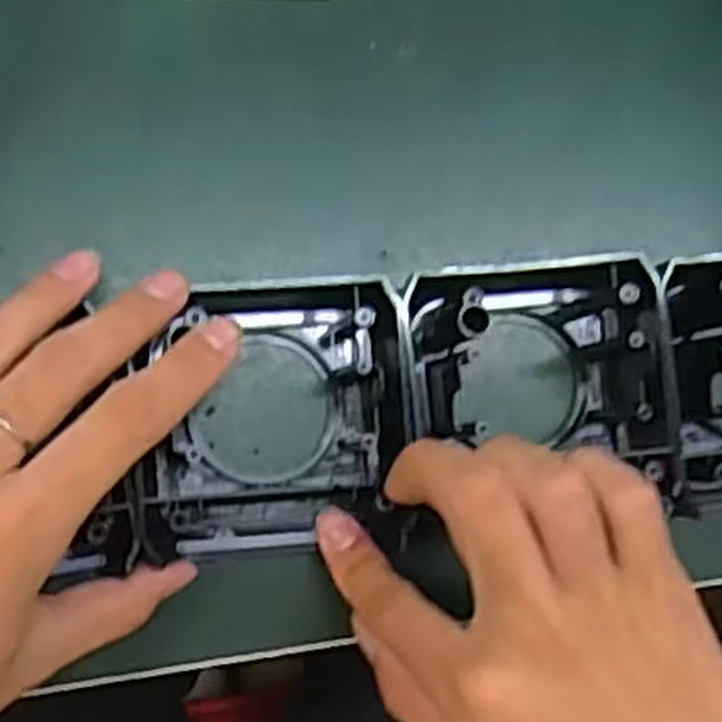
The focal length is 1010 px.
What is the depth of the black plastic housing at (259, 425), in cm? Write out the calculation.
Opposite edges: (270, 285), (270, 548)
Real size ≈ 8.8 cm
Size in the image = 548 - 285 = 263 px
Distance = focal length · real size / size in the image = 1010 · 8.8 / 263 = 33.8 cm
